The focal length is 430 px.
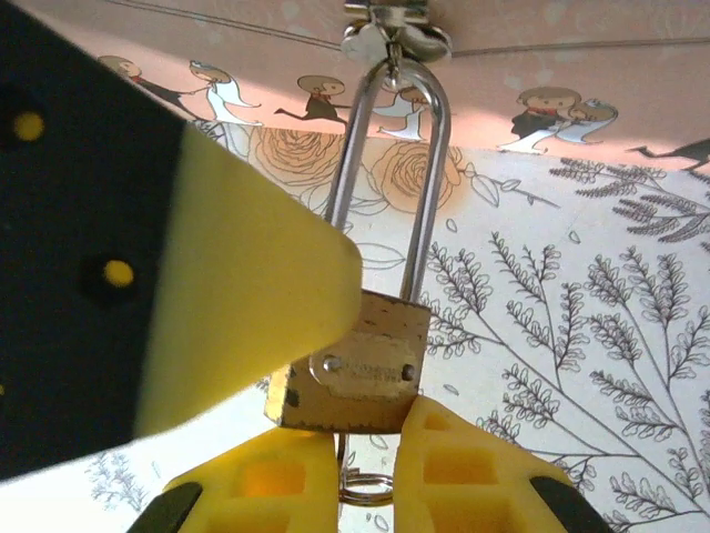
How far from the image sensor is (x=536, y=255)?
0.441 ft

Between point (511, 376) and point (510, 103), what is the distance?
0.255 ft

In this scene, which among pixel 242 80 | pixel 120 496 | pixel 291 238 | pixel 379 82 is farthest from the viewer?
pixel 120 496

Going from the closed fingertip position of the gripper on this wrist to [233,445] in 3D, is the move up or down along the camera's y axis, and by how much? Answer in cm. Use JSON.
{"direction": "down", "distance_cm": 2.1}

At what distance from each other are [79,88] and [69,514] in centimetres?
15.5

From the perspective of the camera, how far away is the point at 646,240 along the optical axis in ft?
0.430

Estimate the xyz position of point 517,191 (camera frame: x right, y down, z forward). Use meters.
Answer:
(0.051, -0.024, 0.138)

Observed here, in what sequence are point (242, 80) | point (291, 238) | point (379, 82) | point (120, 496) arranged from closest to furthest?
point (291, 238), point (379, 82), point (242, 80), point (120, 496)

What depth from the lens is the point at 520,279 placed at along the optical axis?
0.439ft

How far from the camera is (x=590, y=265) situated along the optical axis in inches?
5.20

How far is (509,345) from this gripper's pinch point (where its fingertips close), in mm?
60

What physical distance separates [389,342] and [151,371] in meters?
0.045

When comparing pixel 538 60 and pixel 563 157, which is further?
pixel 563 157

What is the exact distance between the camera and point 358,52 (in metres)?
0.087

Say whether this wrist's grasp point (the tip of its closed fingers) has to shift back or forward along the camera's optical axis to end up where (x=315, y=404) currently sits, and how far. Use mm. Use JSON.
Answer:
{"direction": "back", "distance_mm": 19}

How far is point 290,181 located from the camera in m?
0.147

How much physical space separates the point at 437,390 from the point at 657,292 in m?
0.072

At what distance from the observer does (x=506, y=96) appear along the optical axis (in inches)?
4.02

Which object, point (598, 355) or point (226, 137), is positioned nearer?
point (598, 355)

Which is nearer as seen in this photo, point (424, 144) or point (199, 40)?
point (199, 40)

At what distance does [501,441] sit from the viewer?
2.86 inches

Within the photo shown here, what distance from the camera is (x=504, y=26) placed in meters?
0.077

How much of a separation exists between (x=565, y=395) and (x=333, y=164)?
0.103 meters

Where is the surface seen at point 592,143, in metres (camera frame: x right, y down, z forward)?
(0.068, -0.035, 0.124)

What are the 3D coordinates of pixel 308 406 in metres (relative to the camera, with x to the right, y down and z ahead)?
(-0.008, 0.024, 0.074)

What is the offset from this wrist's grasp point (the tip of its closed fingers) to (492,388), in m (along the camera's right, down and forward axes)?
(0.039, 0.001, 0.037)

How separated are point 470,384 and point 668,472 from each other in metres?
0.059
